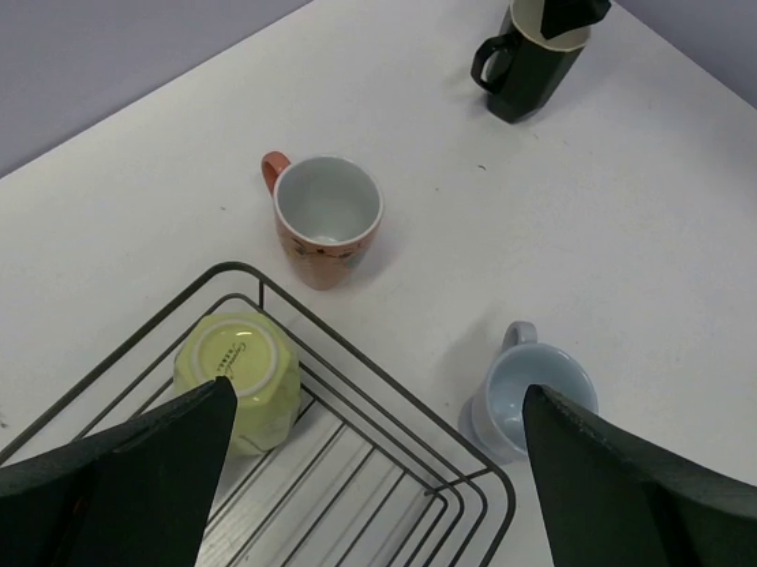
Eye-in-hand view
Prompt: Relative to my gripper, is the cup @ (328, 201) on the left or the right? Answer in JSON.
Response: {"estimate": "left"}

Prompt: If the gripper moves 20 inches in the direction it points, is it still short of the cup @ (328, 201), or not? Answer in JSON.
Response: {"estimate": false}

